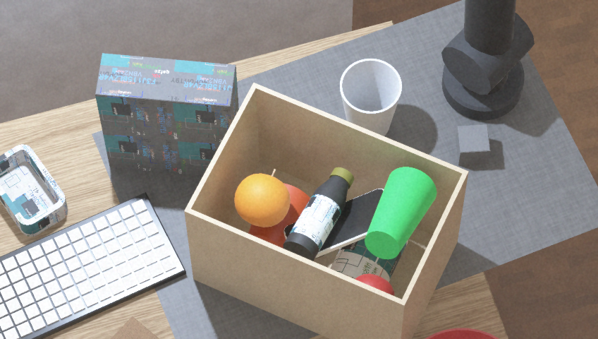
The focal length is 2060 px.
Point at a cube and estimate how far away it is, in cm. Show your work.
Location: (472, 145)
Edge pixels: (471, 125), (473, 163)
Size in pixels = sqrt((473 - 471)^2 + (163 - 125)^2) = 38 px
Actual size: about 5.4 cm
Depth = focal length * actual size / size in pixels = 2060 * 5.4 / 38 = 292.7 cm
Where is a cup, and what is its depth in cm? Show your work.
Location: (399, 211)
Edge pixels: (369, 251), (422, 172)
Size in pixels = sqrt((422 - 369)^2 + (251 - 172)^2) = 95 px
Actual size: about 12.5 cm
Depth = focal length * actual size / size in pixels = 2060 * 12.5 / 95 = 271.1 cm
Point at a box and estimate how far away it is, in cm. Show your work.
Location: (164, 111)
Edge pixels: (98, 109), (232, 121)
Size in pixels = sqrt((232 - 98)^2 + (121 - 109)^2) = 135 px
Actual size: about 17.6 cm
Depth = focal length * actual size / size in pixels = 2060 * 17.6 / 135 = 268.6 cm
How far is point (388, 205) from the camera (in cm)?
256.2
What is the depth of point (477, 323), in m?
2.738
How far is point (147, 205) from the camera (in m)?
2.799
